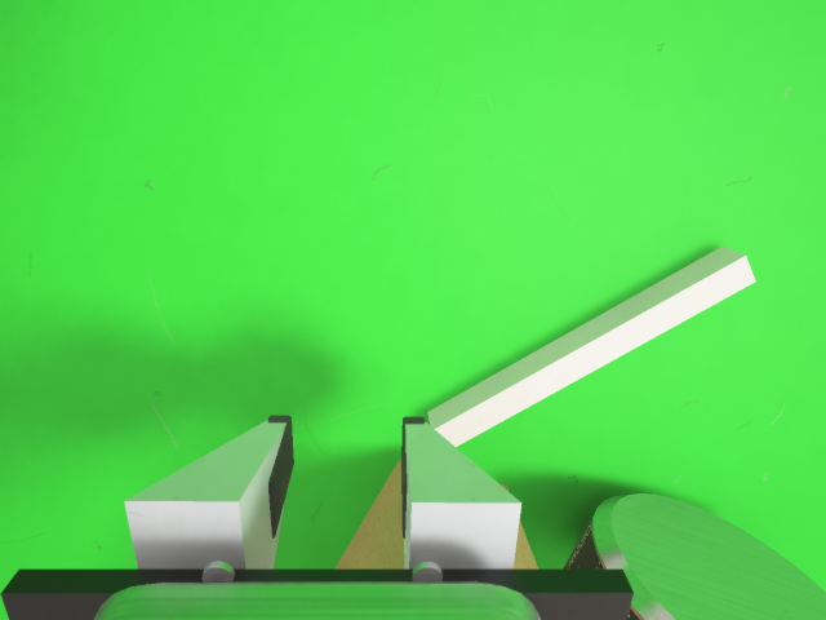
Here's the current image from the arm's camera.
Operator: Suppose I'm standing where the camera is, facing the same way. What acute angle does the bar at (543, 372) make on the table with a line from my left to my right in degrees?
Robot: 31°
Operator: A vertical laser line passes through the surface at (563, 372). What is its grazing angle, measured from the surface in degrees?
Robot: 90°
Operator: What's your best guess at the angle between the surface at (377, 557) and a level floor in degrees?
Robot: 90°
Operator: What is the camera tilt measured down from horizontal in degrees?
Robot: 69°
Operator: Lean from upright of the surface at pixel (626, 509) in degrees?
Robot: 0°
